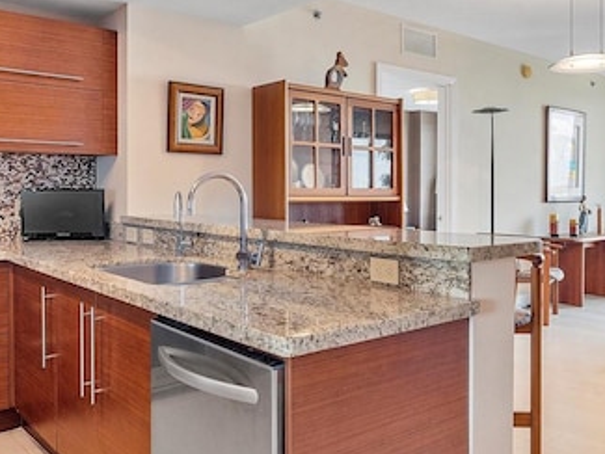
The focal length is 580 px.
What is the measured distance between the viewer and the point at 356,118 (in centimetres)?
391

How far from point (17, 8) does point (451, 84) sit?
3354mm

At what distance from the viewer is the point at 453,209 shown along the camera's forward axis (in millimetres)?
5028

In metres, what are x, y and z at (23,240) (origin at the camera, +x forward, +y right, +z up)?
(3.31, -1.53, -0.07)

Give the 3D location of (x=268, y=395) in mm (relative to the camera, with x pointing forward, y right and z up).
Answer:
(1265, -68, -355)

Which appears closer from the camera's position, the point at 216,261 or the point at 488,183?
the point at 216,261

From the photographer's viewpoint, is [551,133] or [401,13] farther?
[551,133]

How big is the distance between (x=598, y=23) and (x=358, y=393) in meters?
4.39

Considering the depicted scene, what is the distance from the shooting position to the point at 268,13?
3.42 metres

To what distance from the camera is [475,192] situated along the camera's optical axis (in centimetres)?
525

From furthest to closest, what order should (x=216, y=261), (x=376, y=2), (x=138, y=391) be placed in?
(x=376, y=2)
(x=216, y=261)
(x=138, y=391)

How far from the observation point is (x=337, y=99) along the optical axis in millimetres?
3771

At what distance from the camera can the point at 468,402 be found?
164 centimetres

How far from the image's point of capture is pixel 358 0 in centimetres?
413

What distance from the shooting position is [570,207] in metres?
6.53

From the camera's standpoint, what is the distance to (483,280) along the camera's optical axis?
1630 mm

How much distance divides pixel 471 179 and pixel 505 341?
3681mm

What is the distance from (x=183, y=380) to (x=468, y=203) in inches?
162

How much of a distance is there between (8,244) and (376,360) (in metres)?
2.50

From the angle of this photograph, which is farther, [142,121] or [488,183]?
[488,183]

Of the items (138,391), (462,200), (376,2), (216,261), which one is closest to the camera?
(138,391)

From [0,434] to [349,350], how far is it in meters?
2.38

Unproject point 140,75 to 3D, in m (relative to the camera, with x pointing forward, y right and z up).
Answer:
(3.34, -0.92, 0.88)
